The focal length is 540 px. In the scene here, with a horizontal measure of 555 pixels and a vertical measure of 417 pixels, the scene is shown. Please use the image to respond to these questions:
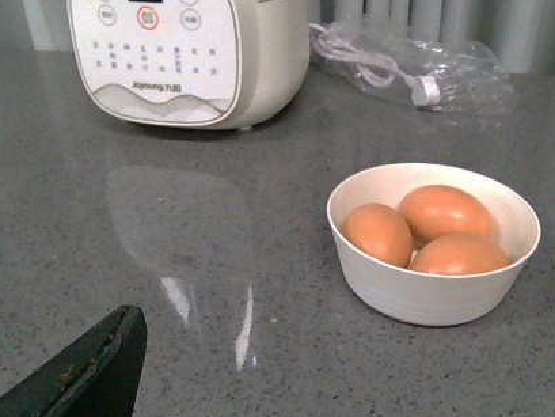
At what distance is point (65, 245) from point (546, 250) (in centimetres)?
31.7

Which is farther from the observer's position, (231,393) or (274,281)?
(274,281)

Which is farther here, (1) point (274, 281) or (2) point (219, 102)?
(2) point (219, 102)

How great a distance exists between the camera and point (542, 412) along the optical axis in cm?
24.0

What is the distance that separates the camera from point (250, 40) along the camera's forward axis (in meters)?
0.439

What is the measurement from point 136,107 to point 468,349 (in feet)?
1.116

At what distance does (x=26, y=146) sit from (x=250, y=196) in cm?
23.1

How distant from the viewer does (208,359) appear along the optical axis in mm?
276

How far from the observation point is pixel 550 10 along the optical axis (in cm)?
63.7

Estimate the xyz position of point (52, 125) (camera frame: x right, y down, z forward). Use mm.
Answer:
(-221, -82, 543)

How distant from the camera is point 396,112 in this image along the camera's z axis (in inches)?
21.85

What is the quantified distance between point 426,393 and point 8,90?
0.590m

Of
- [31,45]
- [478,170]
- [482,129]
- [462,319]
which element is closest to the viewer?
[462,319]

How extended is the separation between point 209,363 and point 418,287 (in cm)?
11.1

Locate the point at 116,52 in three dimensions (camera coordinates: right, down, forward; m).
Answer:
(-0.133, -0.130, 0.453)

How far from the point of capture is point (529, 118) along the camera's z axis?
1.766 feet

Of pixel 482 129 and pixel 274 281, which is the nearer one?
pixel 274 281

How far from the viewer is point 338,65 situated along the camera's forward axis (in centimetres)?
65.4

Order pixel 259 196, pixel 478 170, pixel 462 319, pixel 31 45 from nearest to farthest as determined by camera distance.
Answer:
1. pixel 462 319
2. pixel 259 196
3. pixel 478 170
4. pixel 31 45

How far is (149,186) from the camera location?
431mm

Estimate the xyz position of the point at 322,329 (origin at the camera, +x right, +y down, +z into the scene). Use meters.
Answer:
(0.024, 0.065, 0.291)

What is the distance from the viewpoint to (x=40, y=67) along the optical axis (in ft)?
2.364

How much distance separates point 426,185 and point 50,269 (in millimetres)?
243
